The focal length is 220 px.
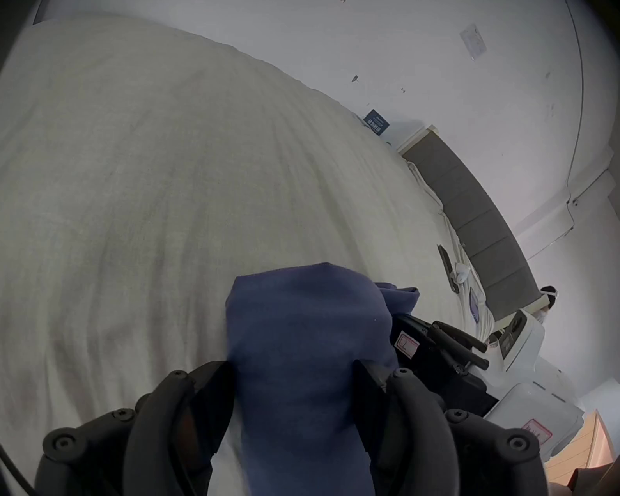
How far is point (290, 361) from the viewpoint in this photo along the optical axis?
0.103 m

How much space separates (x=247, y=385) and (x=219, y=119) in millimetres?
264

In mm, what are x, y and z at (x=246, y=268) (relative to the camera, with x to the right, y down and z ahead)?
(-43, 14, 147)

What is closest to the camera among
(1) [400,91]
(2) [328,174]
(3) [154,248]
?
(3) [154,248]

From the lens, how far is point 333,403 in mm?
97

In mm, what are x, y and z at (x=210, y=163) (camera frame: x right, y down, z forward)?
(-86, -76, 174)

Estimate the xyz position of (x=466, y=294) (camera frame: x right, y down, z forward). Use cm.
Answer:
(58.8, 16.1, 68.7)

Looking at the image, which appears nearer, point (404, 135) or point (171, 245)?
point (171, 245)

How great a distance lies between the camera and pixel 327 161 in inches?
13.74

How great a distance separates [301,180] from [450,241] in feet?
2.847

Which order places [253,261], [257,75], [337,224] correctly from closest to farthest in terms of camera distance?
[253,261] < [337,224] < [257,75]

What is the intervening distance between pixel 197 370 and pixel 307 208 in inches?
7.32

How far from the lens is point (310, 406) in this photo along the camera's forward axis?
0.094 meters

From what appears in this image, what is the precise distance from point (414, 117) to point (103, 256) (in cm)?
159.3

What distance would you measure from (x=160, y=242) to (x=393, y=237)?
35.4cm

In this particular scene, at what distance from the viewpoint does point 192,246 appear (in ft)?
0.415

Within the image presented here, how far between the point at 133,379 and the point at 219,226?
0.112 m

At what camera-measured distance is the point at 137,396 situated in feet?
0.213

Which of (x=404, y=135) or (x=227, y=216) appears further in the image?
(x=404, y=135)

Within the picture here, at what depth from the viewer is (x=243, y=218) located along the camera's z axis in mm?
168

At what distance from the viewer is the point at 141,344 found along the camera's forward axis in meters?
0.080

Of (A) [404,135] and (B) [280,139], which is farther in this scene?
(A) [404,135]

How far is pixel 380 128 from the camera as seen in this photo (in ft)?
4.033
